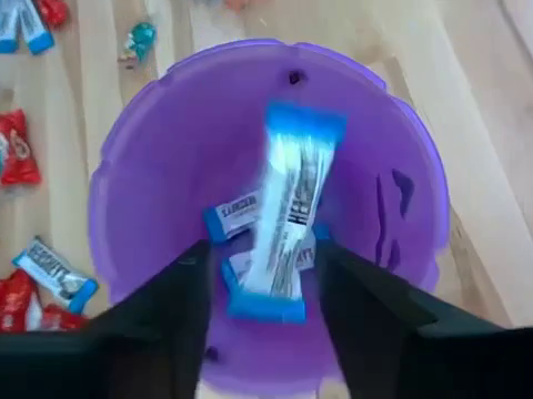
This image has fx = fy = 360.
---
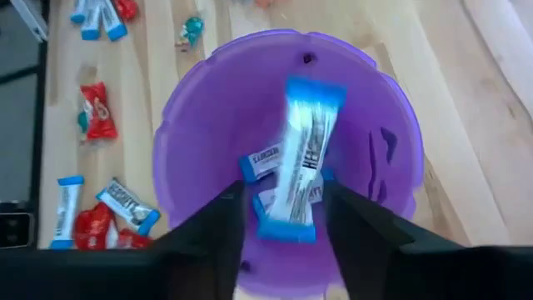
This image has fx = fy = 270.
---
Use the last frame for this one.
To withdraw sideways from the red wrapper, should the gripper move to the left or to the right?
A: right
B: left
A: right
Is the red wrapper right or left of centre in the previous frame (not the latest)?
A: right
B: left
B: left
